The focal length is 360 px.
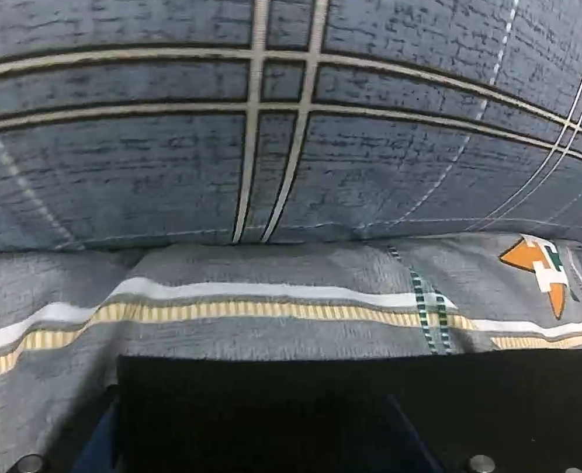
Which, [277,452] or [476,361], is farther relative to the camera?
[476,361]

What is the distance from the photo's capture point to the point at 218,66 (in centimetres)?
8.6

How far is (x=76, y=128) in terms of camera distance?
0.083 m

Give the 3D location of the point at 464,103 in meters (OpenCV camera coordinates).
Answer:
(0.066, -0.052, 0.119)

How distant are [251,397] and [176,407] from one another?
25 millimetres

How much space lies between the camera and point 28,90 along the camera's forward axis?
68 mm

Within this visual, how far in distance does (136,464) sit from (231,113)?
0.365 ft

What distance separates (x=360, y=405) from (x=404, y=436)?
28 millimetres

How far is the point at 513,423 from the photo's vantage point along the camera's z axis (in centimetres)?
13.0

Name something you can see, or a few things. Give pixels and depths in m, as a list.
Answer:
- grey bedsheet (260, 331): 0.144 m
- orange-and-green emblem (547, 272): 0.237 m

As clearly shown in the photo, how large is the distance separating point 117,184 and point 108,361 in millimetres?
63

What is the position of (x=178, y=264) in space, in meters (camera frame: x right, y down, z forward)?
(-0.047, 0.011, 0.145)

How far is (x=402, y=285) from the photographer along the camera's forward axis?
0.181 m

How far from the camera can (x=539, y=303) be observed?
0.708ft

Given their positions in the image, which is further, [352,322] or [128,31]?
[352,322]

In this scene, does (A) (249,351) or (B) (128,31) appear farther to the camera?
(A) (249,351)

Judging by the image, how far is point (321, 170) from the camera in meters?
0.129

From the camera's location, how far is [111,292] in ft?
0.406
